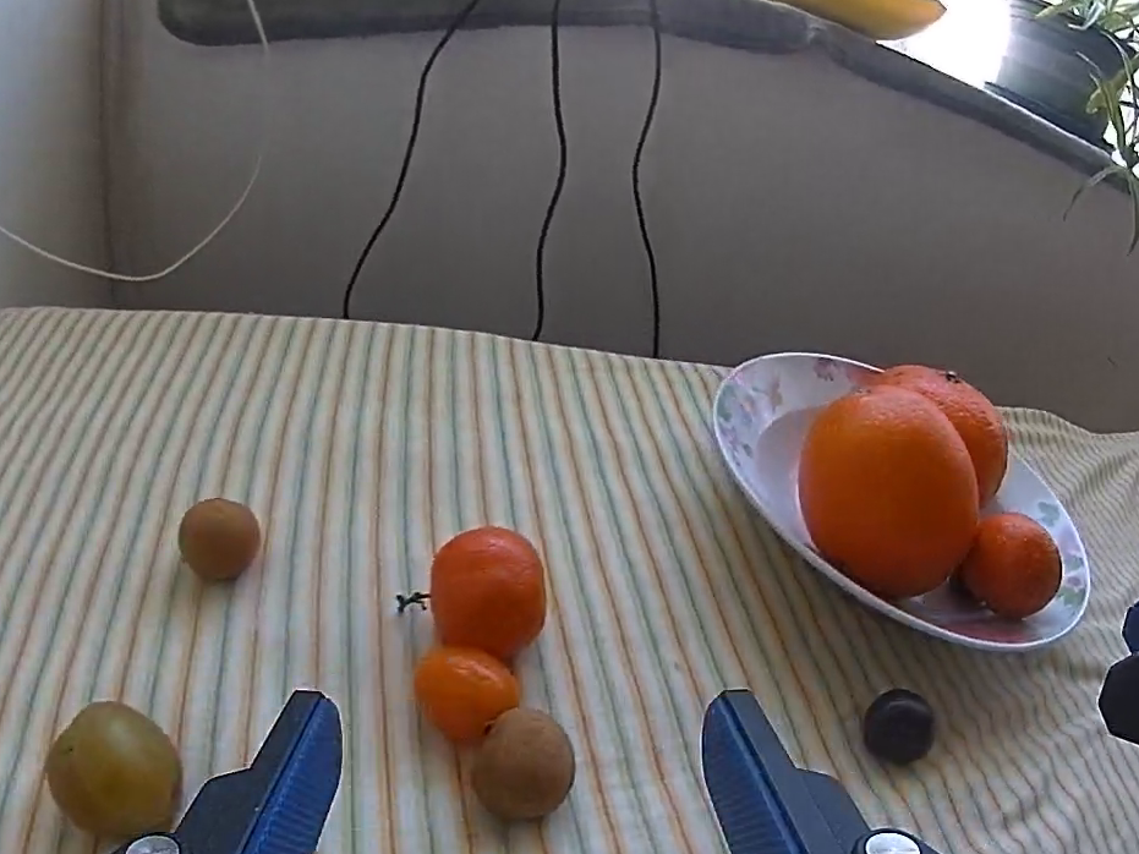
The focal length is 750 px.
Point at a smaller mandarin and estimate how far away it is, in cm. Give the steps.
Pixel: (465, 691)
Endpoints: (428, 722), (493, 657)
Span in the image = sqrt((493 - 428)^2 + (722 - 657)^2) = 92 px
Real span: about 2.4 cm
Depth = focal length * real span / span in the image = 750 * 2.4 / 92 = 19.6 cm
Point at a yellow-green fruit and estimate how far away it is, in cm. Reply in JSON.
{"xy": [113, 768], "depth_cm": 13.9}
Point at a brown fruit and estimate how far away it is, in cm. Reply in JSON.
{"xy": [523, 762], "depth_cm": 16.7}
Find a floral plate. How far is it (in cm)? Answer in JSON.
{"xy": [753, 420], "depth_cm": 29.3}
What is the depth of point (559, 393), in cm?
32.3
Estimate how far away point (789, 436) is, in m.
0.304
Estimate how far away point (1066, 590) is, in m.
0.238
